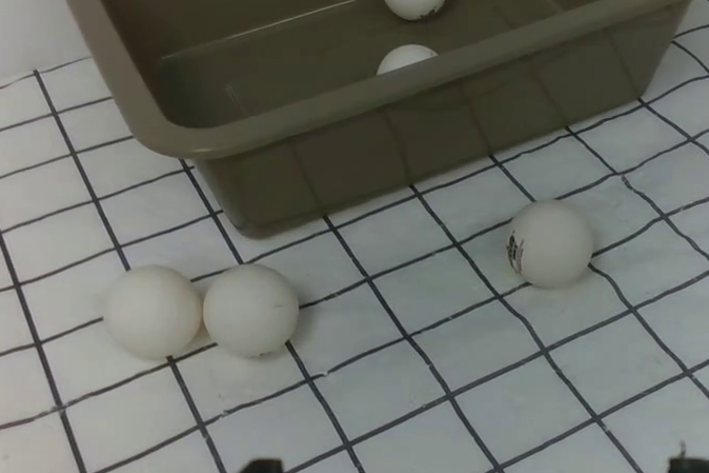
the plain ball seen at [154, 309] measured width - 40 mm
